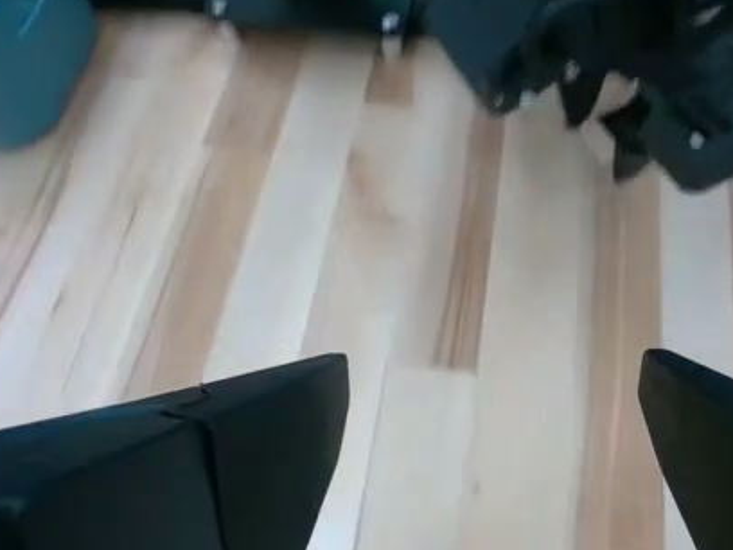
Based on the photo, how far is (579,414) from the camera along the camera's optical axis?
0.864 ft

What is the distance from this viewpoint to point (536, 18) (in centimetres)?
21.0

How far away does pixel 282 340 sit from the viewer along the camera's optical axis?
296 millimetres

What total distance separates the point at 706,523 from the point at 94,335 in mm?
296

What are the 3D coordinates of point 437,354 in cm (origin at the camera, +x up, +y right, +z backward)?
(-3.9, 3.5, -28.4)

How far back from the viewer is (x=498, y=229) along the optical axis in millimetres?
310

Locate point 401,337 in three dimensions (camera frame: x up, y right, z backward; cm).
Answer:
(-3.1, 1.8, -29.0)

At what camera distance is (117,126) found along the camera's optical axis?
0.367m

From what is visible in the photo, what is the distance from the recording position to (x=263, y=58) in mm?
380

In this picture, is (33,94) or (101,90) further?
(101,90)

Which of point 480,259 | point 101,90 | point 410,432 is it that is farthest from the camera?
point 101,90

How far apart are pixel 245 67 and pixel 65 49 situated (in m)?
0.102

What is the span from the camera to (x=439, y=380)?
0.279 meters

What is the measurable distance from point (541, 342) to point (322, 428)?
0.209 meters

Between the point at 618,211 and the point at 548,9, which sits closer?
the point at 548,9

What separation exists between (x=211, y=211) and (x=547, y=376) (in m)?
0.201

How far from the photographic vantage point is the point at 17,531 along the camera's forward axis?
3.8 centimetres

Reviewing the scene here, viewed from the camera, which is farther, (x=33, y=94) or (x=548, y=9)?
(x=33, y=94)

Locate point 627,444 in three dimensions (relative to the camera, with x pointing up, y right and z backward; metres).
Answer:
(-0.078, 0.120, -0.254)

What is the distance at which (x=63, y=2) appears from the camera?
358 millimetres

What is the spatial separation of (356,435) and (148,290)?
0.135 meters

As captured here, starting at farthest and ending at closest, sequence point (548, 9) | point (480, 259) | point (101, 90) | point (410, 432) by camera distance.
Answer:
point (101, 90)
point (480, 259)
point (410, 432)
point (548, 9)

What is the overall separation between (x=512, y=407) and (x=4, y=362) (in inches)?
9.86
